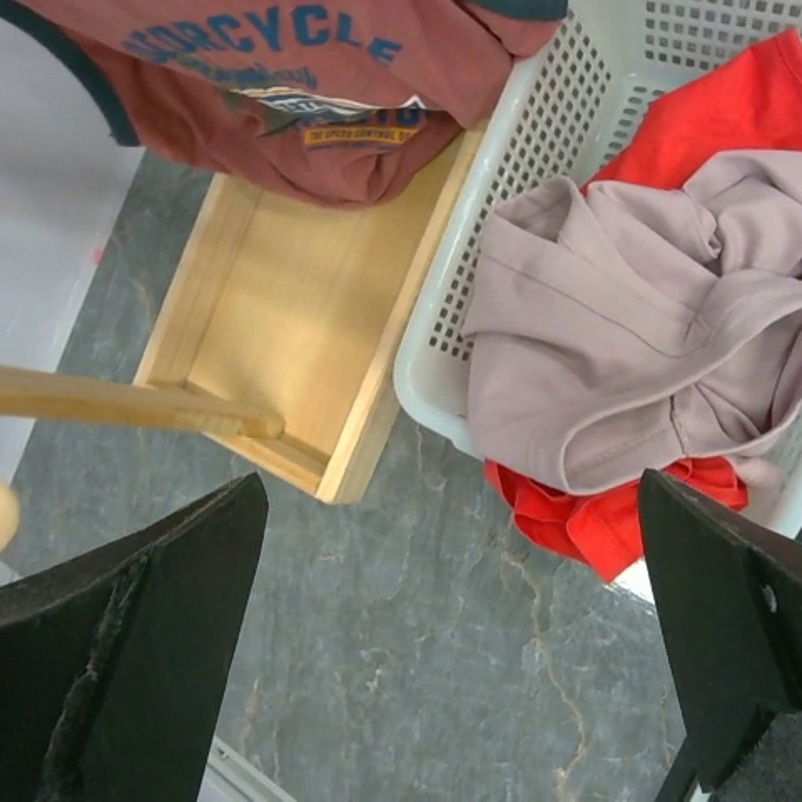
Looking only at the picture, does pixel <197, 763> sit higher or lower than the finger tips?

lower

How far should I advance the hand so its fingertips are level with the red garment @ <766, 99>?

33.8cm

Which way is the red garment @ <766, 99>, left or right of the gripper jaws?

right

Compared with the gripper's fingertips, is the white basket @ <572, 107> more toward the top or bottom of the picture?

top

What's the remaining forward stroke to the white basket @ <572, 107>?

39.2cm

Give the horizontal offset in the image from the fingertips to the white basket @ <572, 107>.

8.7cm right

